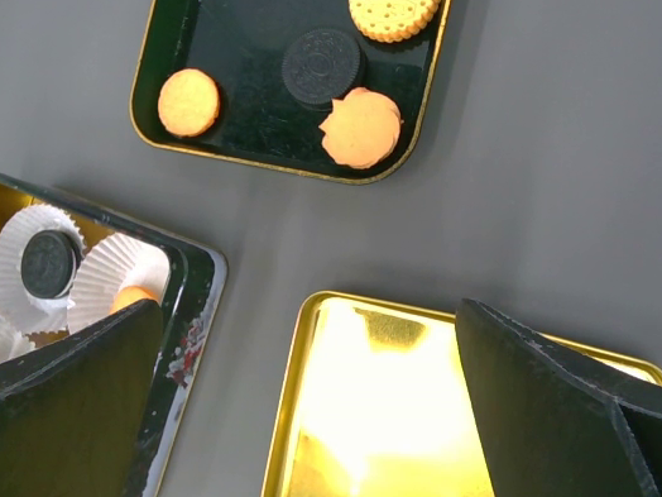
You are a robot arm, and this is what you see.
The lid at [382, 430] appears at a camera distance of 26 centimetres.
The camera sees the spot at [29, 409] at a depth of 8 centimetres.
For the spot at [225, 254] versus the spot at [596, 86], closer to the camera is the spot at [596, 86].
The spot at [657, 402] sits 8 centimetres from the camera.
